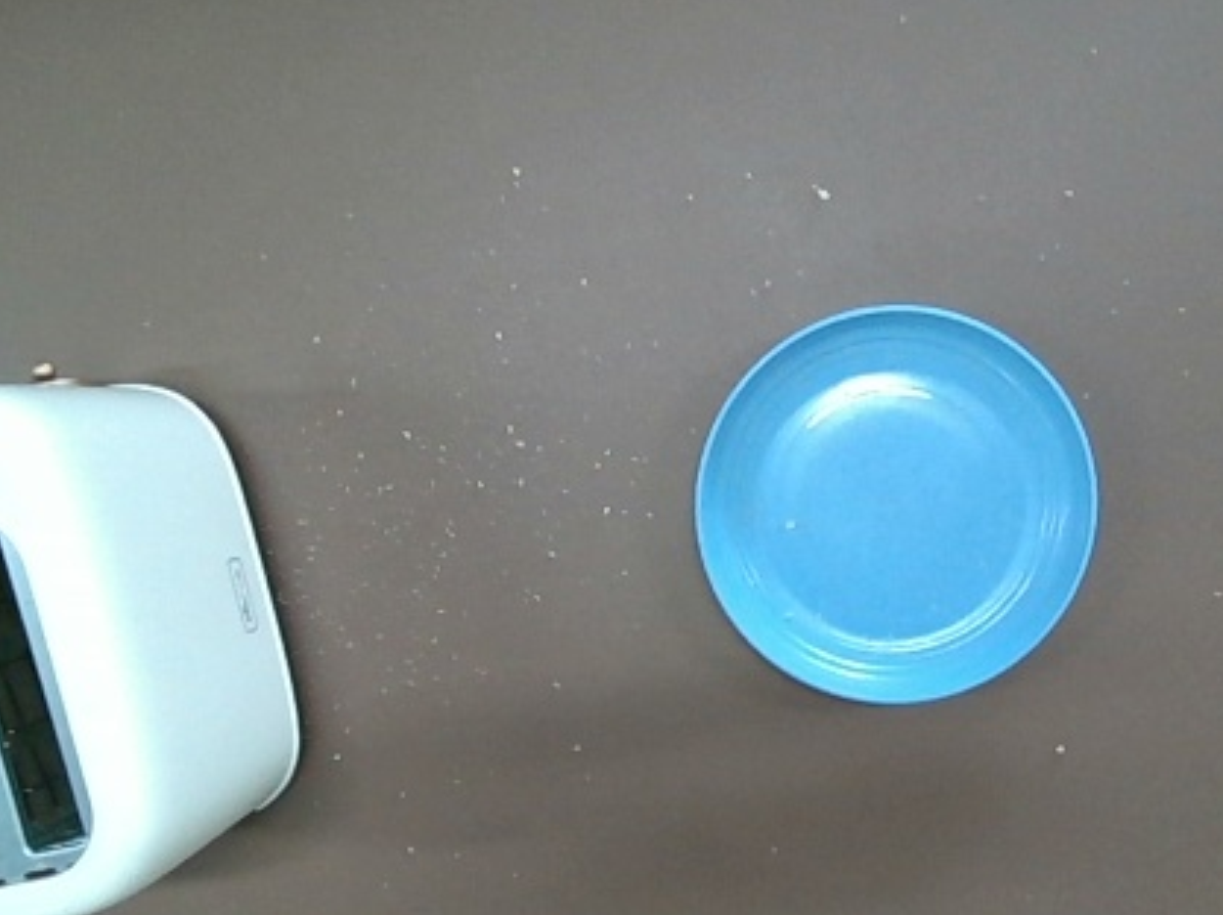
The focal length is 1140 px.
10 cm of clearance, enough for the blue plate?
no

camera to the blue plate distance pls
57.6 cm

